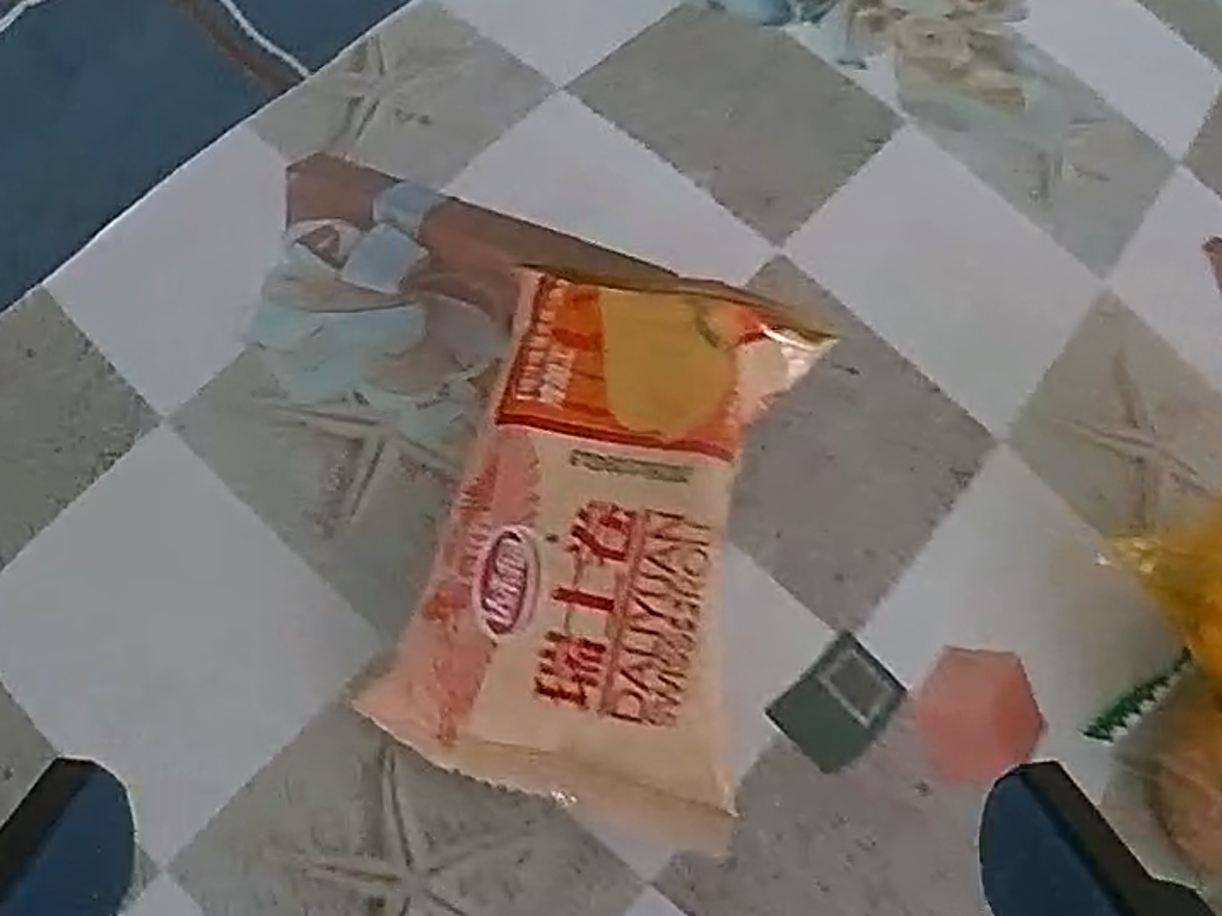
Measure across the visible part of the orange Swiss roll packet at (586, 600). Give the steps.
True size: about 9.3 cm
Edges: (533, 790), (676, 280)
Apparent size = sqrt((676 - 533)^2 + (790 - 280)^2) = 530 px
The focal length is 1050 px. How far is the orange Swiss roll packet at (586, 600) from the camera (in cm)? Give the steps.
Distance = focal length * true size / apparent size = 1050 * 9.3 / 530 = 18.4 cm
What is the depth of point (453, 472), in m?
0.206
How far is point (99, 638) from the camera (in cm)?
18.7
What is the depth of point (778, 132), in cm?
24.3
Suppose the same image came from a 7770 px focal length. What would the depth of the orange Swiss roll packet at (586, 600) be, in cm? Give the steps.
Distance = focal length * true size / apparent size = 7770 * 9.3 / 530 = 136.3 cm
